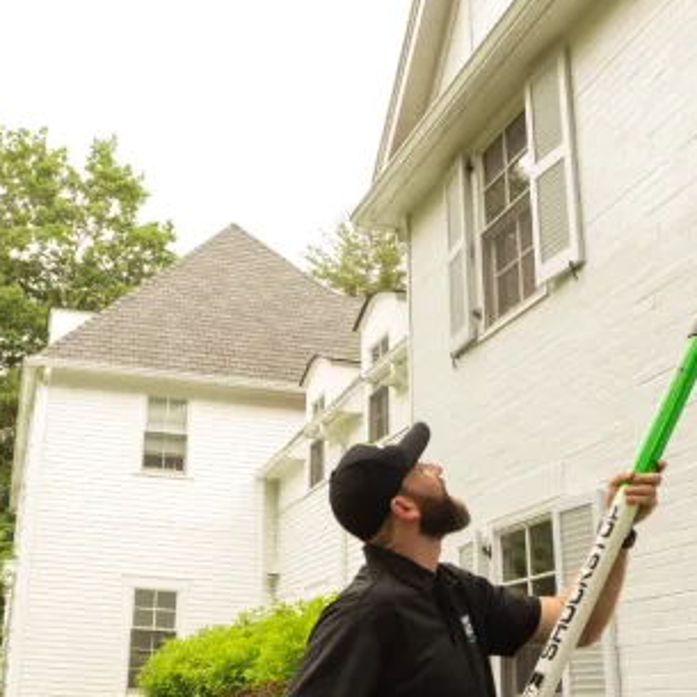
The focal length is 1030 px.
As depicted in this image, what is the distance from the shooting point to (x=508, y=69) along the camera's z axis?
726 cm

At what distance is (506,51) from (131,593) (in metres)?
11.7

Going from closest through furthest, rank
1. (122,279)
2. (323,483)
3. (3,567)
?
(323,483) → (3,567) → (122,279)

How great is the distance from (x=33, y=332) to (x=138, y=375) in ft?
48.3

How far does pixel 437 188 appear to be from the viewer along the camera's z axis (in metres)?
8.57

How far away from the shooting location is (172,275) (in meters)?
20.1

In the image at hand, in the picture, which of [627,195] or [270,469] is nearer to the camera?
[627,195]

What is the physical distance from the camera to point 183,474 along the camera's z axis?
676 inches

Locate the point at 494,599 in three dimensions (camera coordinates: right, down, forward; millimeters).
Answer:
(328, 581, 2451)

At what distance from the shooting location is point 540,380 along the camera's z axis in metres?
6.68

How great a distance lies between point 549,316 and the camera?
668 centimetres

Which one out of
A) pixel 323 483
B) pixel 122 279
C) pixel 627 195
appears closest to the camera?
pixel 627 195

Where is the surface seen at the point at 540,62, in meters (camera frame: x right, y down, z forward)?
(1.24, -1.90, 7.15)

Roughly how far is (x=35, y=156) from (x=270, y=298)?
1564 centimetres

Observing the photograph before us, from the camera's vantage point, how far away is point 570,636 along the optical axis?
80.8 inches

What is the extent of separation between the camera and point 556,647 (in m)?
2.03

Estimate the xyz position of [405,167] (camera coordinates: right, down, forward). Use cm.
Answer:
(43, -144, 842)

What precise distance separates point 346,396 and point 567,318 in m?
7.64

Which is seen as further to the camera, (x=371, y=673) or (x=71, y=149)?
(x=71, y=149)

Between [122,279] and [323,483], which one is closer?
[323,483]

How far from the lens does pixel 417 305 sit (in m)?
8.87

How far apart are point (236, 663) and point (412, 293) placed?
439 centimetres

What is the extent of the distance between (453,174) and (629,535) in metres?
6.26
